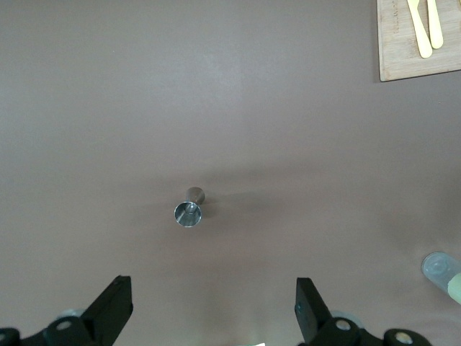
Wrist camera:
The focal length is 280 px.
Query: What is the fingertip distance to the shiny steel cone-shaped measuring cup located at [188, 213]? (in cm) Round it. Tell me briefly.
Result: Around 35 centimeters, I'd say.
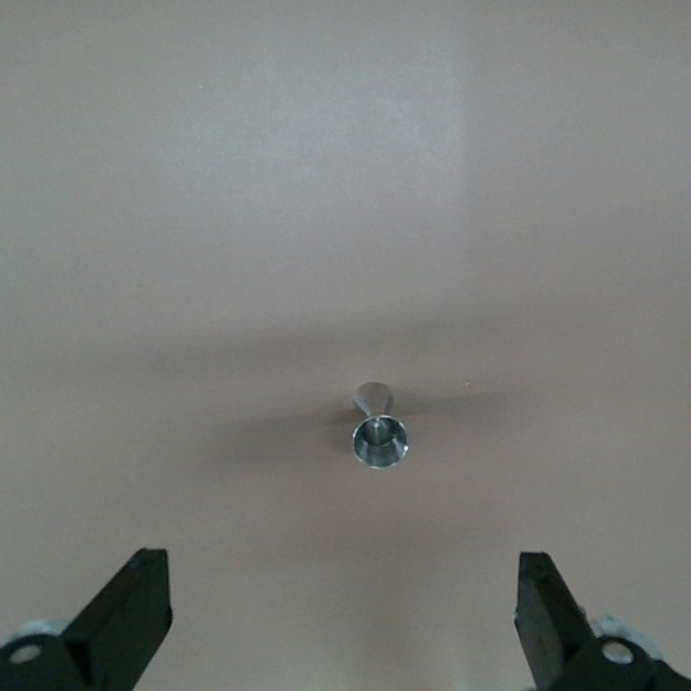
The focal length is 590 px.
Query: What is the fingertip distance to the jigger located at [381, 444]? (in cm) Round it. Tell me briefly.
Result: Around 35 centimeters, I'd say.
